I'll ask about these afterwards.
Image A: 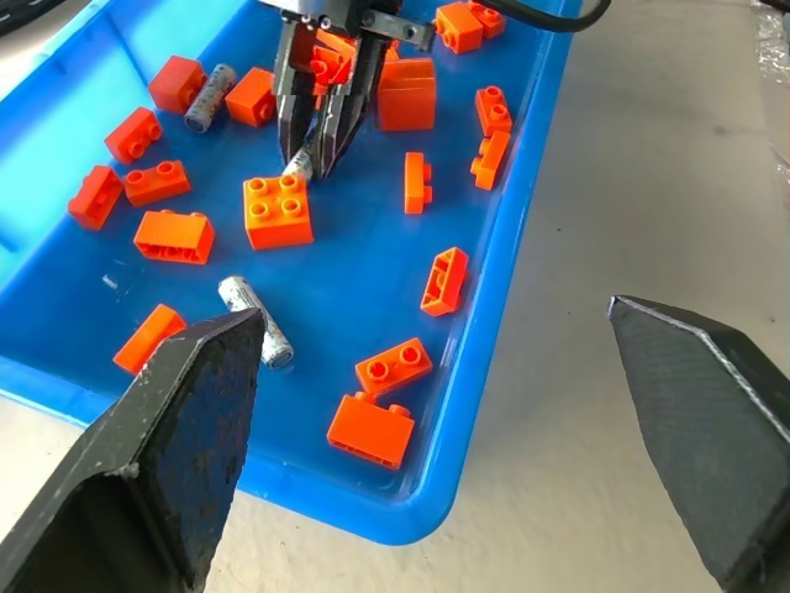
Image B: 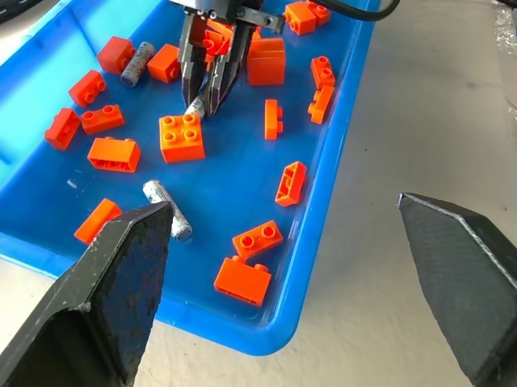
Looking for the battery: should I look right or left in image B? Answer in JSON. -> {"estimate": "left"}
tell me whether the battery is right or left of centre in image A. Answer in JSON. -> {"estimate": "left"}
